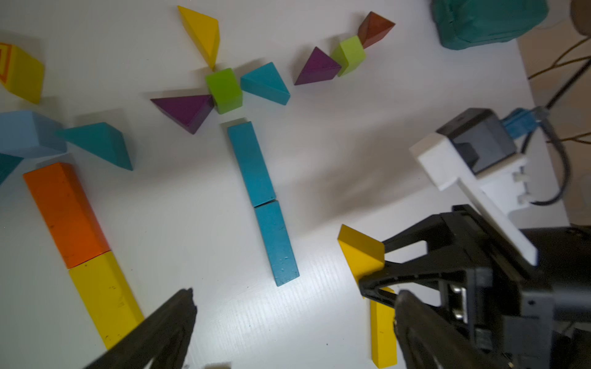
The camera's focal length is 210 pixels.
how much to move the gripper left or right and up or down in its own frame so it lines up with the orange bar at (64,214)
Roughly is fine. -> 21 centimeters to the left and 2 centimeters down
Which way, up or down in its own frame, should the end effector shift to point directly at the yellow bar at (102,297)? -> Down
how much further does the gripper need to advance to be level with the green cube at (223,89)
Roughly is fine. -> Approximately 18 centimeters
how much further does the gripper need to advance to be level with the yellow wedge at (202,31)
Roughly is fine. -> Approximately 20 centimeters
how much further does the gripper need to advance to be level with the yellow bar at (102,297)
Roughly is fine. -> Approximately 7 centimeters
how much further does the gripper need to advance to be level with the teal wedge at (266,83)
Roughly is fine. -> Approximately 19 centimeters
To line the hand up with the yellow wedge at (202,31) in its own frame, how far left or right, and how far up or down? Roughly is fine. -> 10 centimeters to the left and 12 centimeters up
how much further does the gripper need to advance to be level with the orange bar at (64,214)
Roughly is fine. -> Approximately 10 centimeters
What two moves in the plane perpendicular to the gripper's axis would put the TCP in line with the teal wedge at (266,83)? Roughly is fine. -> 3 centimeters to the left and 8 centimeters up
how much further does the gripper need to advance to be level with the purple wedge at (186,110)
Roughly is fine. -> Approximately 16 centimeters
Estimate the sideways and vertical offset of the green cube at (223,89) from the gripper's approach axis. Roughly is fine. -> 8 centimeters to the left and 7 centimeters up
